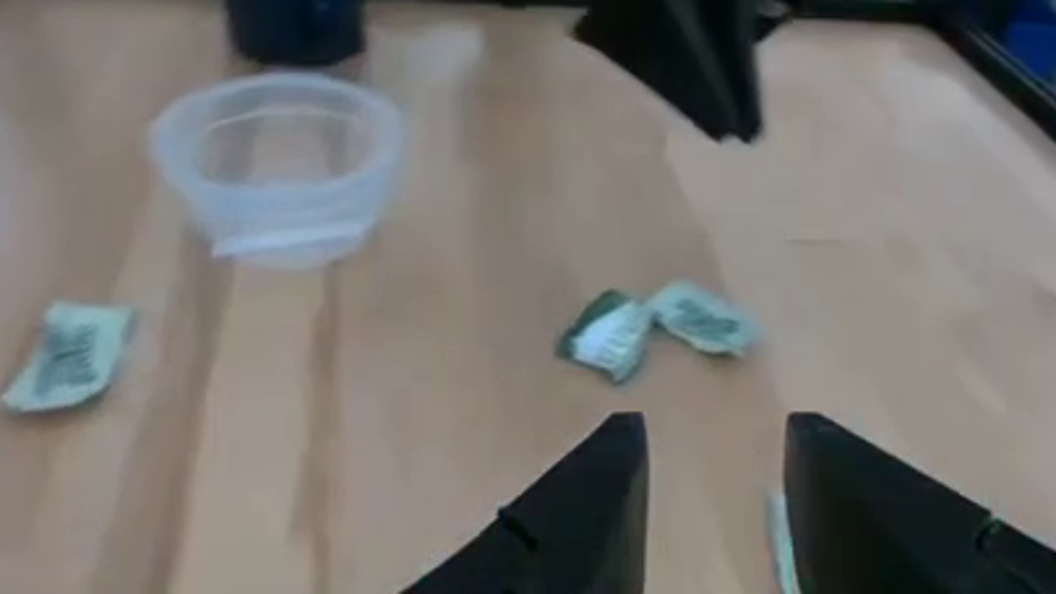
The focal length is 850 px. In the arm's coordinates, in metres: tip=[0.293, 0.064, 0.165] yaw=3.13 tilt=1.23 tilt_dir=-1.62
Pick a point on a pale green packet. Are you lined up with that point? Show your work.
Pale green packet: at (66, 376)
Going straight down, the gripper lands: below the image
Error right in the image ~ -0.211 m
Error up in the image ~ 0.158 m
Image right, in the arm's axes = (cos(yaw), sin(yaw)) = (cos(3.13), sin(3.13)) = (-1.000, 0.012)
Image up, in the arm's axes = (-sin(yaw), cos(yaw)) = (-0.012, -1.000)
Move = error right * image right + error up * image up = -0.211 * (-1.000, 0.012) + 0.158 * (-0.012, -1.000) = (0.209, -0.161) m
New position = tip + move = (0.293, 0.064) + (0.209, -0.161) = (0.502, -0.097) m
Distance to move = sqrt(0.209**2 + (-0.161)**2) = 0.264 m
Lined up (within 0.02 m)? 0.264 >= 0.02, so no
